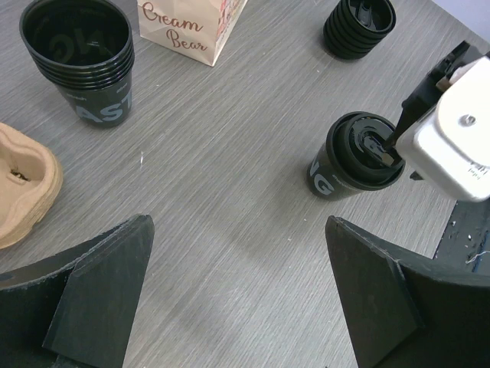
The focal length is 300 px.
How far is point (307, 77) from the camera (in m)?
0.47
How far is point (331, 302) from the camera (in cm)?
35.4
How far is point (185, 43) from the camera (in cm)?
40.7
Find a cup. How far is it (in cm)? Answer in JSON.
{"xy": [77, 40], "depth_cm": 30.9}
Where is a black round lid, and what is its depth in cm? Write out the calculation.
Pixel: (360, 138)
Edge pixels: (357, 115), (377, 183)
Size in pixels = √((377 - 357)² + (183 - 115)²) = 71 px
Actual size ≈ 7.3 cm
Distance from the camera = focal length × actual size / size in pixels = 300 × 7.3 / 71 = 30.8 cm
